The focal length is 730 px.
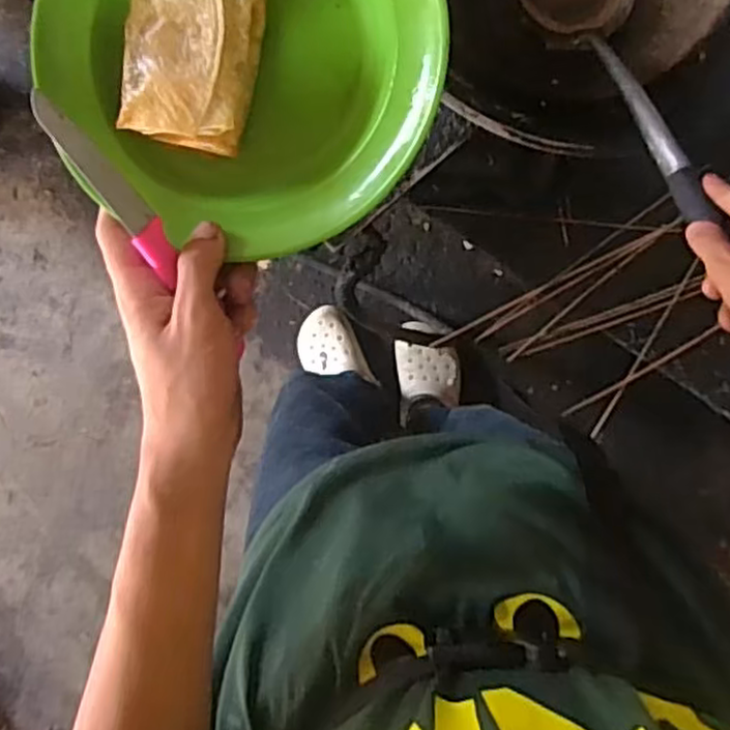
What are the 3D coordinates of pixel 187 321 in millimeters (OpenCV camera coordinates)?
(-86, -22, 349)

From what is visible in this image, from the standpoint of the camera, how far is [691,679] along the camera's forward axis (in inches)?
15.66

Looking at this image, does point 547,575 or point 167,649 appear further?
point 547,575

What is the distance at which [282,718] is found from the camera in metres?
0.435

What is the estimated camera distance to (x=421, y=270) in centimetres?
147.7

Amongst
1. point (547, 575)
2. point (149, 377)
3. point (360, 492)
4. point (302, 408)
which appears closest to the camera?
point (149, 377)

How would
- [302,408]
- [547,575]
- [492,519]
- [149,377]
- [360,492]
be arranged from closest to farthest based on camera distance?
[149,377] → [547,575] → [492,519] → [360,492] → [302,408]

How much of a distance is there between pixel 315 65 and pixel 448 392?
3.608 ft

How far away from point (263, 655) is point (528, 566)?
16.7 centimetres

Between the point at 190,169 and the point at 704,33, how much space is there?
563 mm

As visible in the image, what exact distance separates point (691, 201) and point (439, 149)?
32.8cm

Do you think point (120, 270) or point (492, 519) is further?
point (492, 519)

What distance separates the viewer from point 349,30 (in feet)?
1.223

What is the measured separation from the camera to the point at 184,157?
15.46 inches

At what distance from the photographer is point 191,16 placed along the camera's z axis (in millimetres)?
345

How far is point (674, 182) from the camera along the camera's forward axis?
56.4 centimetres

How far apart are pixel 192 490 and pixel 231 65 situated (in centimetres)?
21.1

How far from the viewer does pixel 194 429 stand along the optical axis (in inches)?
14.01

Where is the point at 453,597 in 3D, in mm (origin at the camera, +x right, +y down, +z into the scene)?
(43, 117, 422)

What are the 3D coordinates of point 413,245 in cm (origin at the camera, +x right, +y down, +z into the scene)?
(9.3, -24.6, 146.8)

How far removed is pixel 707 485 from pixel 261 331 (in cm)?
91.9

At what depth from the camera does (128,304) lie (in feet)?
1.199

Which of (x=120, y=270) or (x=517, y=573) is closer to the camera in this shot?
(x=120, y=270)
